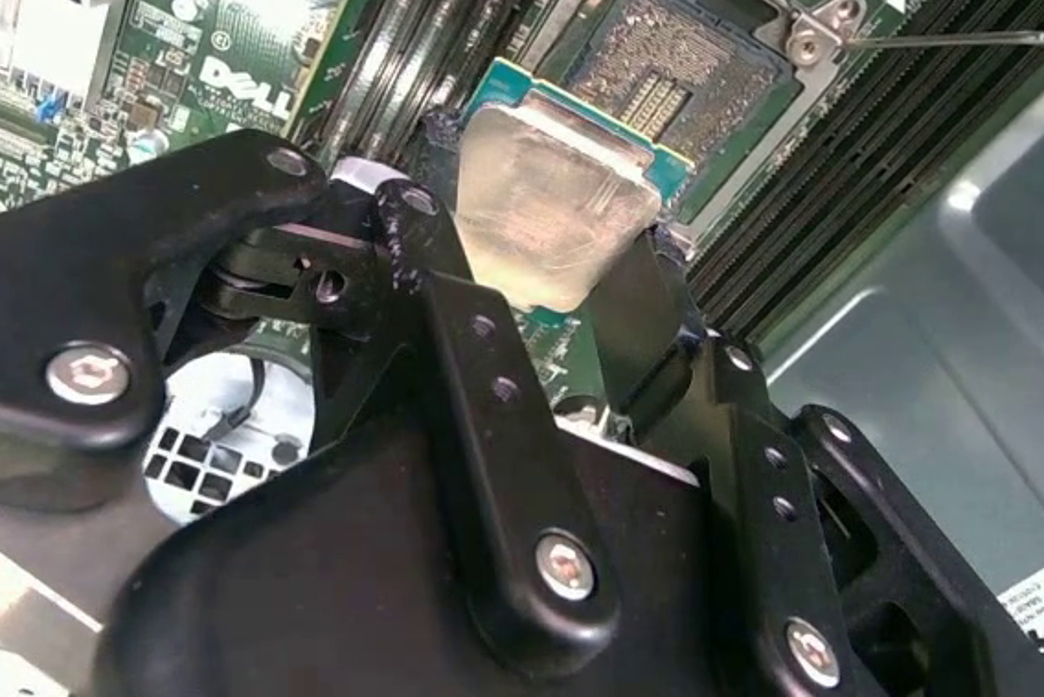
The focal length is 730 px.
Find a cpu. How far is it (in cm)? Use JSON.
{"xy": [552, 192], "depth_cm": 14.4}
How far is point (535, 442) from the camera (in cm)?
7.4
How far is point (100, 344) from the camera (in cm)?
6.3
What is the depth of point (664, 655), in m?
0.07
